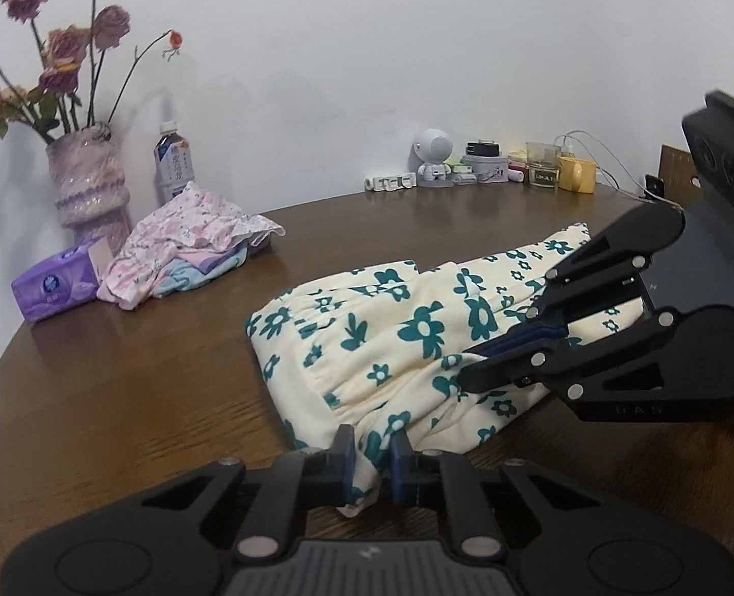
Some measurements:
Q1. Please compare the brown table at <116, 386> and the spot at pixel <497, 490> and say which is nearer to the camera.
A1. spot at pixel <497, 490>

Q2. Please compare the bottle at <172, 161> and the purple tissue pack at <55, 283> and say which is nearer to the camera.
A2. purple tissue pack

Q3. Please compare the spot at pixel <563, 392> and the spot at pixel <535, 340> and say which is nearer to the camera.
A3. spot at pixel <563, 392>

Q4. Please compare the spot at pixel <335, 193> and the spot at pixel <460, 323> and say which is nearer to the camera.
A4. spot at pixel <460, 323>

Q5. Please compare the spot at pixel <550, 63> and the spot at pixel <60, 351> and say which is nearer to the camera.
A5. spot at pixel <60, 351>

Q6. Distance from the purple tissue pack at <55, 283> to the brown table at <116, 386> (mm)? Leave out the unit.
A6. 262

